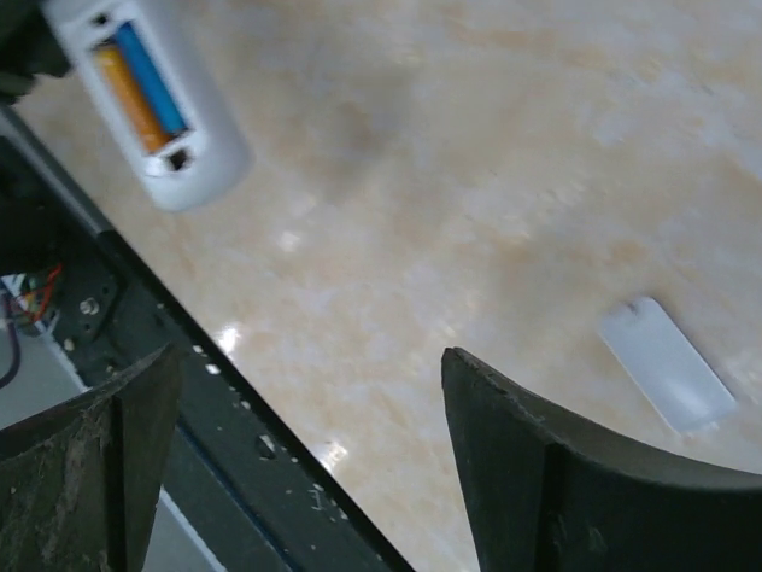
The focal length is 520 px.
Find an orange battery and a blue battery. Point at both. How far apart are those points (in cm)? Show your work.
Orange battery: at (152, 134), depth ≈ 19.5 cm
Blue battery: at (127, 40), depth ≈ 18.9 cm
Difference across the image ≈ 3.4 cm
Depth difference = 19.5 − 18.9 = 0.6 cm
Total distance = √(difference across the image² + depth difference²) = √(3.4² + 0.6²) = 3.5 cm
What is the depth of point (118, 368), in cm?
40.4
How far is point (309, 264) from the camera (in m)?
0.32
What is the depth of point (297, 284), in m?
0.32
